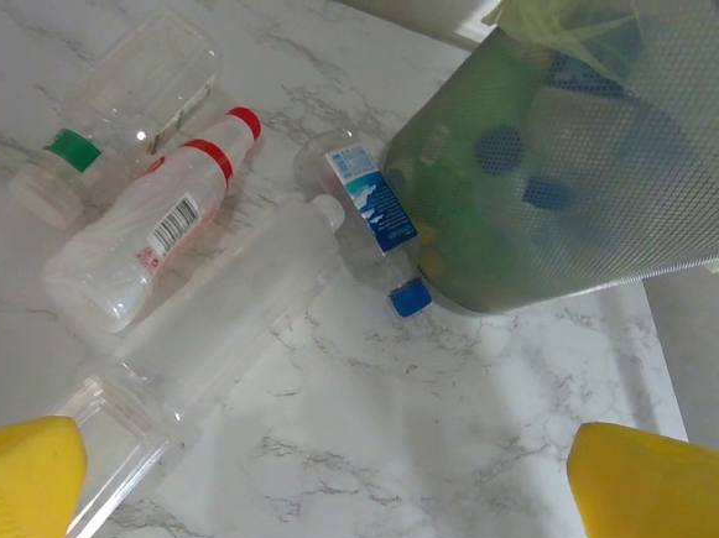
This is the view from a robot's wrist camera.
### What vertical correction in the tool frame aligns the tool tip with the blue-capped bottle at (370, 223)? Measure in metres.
0.065 metres down

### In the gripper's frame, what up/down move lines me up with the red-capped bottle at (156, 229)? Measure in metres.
0.035 metres down

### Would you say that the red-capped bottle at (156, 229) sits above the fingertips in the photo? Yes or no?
yes

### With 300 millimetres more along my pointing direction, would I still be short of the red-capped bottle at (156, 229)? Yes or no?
no

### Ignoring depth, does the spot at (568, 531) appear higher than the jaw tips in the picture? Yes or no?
no

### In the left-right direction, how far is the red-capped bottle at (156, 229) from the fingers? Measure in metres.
0.103 metres left

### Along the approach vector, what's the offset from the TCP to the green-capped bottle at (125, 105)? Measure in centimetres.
25.8 centimetres

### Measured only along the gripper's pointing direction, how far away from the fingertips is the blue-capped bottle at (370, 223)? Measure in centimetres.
28.9 centimetres

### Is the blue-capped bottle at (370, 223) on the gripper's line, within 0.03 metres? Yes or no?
no

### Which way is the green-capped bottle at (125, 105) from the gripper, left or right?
left

